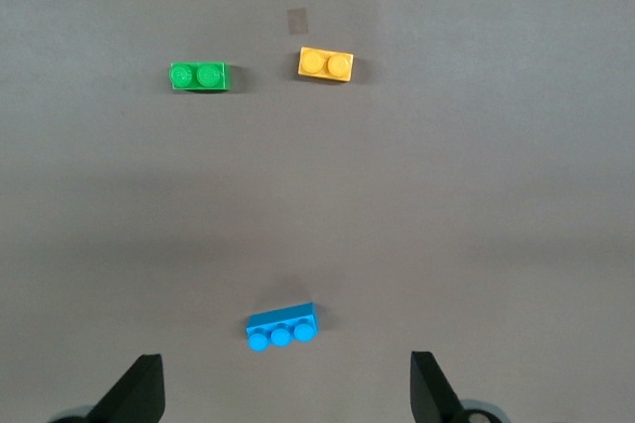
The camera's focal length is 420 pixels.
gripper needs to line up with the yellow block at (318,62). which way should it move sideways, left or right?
right
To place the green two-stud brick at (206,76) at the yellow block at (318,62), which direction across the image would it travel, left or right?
right
